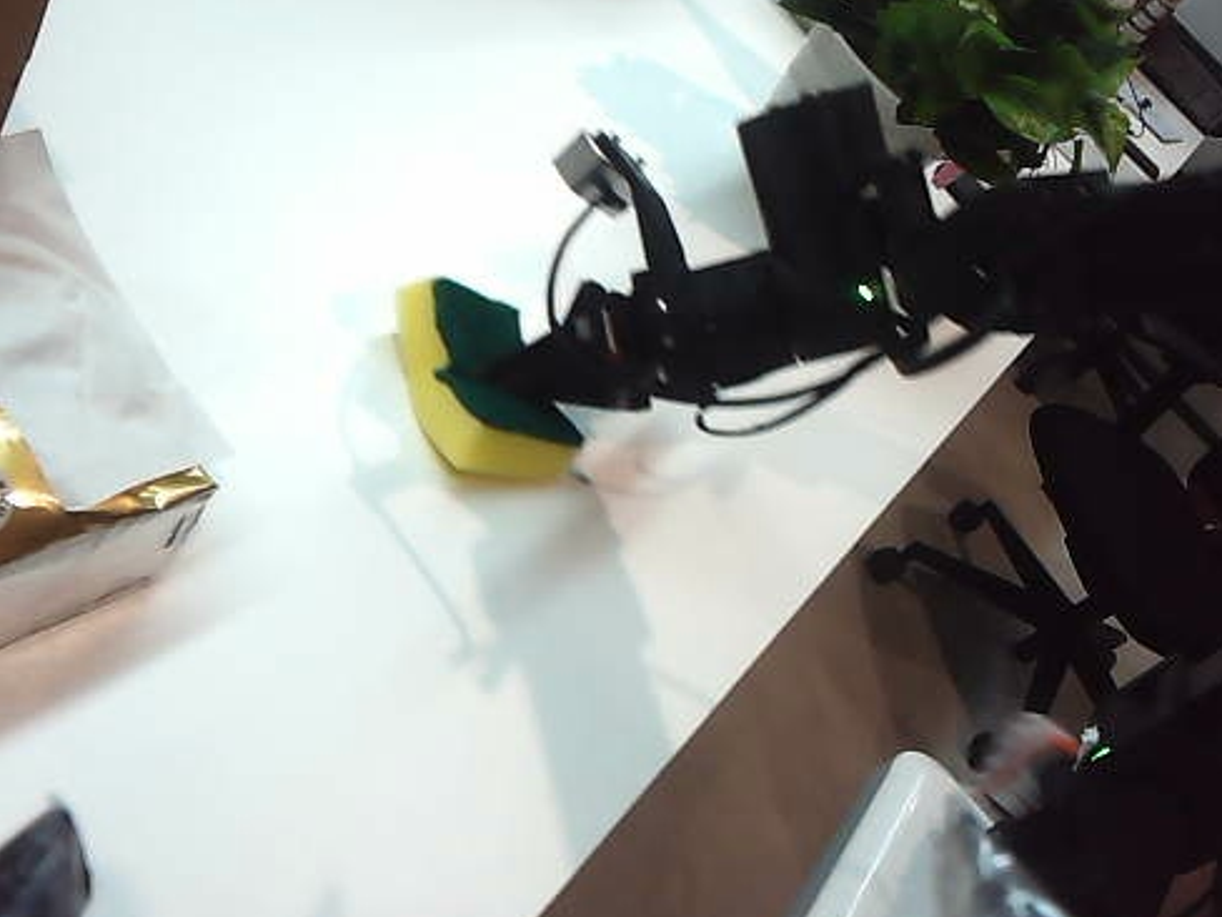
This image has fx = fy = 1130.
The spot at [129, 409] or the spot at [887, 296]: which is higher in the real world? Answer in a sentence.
The spot at [887, 296] is higher.

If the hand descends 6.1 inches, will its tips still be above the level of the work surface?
yep

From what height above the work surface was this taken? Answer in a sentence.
The camera is at 13.8 inches.

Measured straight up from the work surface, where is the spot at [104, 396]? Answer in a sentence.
Its height is 2.2 inches.

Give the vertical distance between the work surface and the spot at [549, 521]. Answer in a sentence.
It's 0.0 inches up.

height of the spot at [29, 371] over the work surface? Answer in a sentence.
Its height is 2.5 inches.

